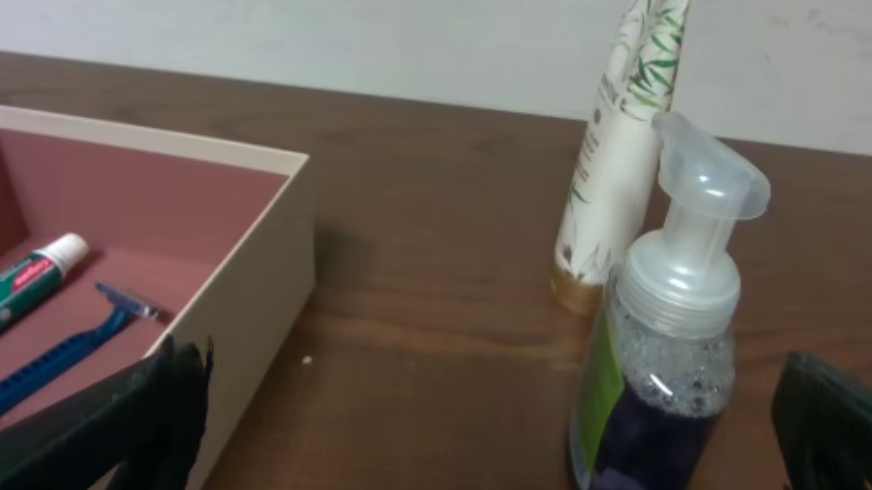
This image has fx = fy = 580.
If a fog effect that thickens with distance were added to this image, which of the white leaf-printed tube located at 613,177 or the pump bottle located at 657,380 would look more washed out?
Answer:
The white leaf-printed tube.
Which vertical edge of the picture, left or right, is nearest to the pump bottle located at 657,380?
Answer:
Right.
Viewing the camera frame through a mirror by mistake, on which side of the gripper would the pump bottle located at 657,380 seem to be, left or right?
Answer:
Left.
